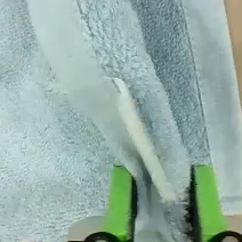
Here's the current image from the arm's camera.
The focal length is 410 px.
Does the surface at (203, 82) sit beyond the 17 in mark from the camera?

No

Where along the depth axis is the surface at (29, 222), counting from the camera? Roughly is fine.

The camera is 23 cm from the surface at (29, 222).

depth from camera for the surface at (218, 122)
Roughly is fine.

I'd estimate 19 cm.

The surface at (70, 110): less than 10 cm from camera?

No

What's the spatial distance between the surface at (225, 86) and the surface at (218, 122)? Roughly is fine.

Around 2 cm.

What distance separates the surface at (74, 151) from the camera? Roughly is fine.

The depth is 21 cm.

